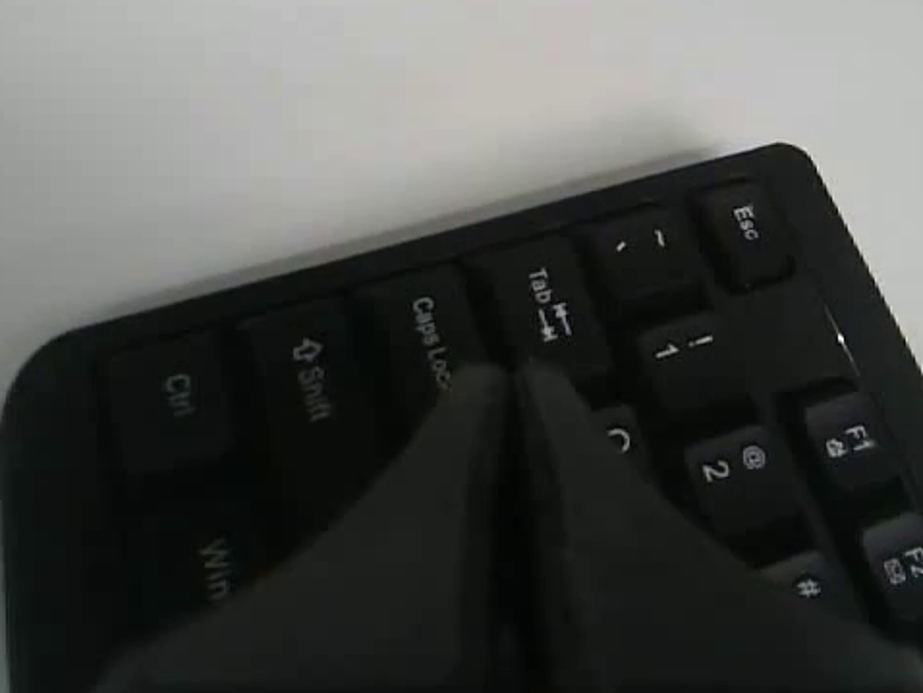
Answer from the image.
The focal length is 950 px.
Prompt: How far left or right should I steer the arm to line up with the keyboard at (730,371)? Report lengths in cm.
Response: 3.6 right

Prompt: how much further does the gripper need to advance to be level with the keyboard at (730,371)
Report lengths in cm.
Response: 3.1

